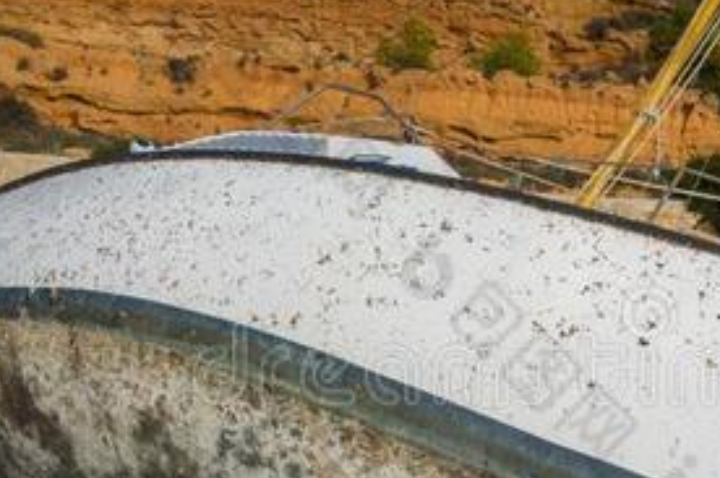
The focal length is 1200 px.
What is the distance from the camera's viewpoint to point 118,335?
3842mm

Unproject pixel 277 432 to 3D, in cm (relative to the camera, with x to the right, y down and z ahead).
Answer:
(-24, 56, 353)

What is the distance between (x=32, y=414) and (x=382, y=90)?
3552cm

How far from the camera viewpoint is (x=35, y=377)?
4087 mm

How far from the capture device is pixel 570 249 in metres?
3.26

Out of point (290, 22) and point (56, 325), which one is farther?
point (290, 22)

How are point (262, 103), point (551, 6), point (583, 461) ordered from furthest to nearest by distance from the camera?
point (551, 6), point (262, 103), point (583, 461)

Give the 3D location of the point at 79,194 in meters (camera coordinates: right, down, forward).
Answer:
(-0.92, -0.14, 4.15)

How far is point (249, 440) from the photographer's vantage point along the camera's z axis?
359 cm

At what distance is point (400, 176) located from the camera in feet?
11.6

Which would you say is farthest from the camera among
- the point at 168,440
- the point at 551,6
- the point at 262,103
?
the point at 551,6

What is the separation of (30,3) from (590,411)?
45.0 m

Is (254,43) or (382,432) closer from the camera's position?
(382,432)

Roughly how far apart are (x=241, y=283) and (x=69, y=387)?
765 millimetres

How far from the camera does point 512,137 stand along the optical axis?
125 ft

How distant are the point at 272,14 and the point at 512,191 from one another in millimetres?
44018

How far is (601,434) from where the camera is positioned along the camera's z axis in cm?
315

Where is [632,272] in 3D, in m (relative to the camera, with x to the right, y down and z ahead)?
(0.73, 0.09, 3.18)

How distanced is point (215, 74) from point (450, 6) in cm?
1075

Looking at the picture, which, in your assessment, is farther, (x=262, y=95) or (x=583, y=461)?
(x=262, y=95)

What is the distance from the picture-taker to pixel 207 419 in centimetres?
366

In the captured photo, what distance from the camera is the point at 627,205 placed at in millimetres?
27021

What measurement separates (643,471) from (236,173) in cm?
156
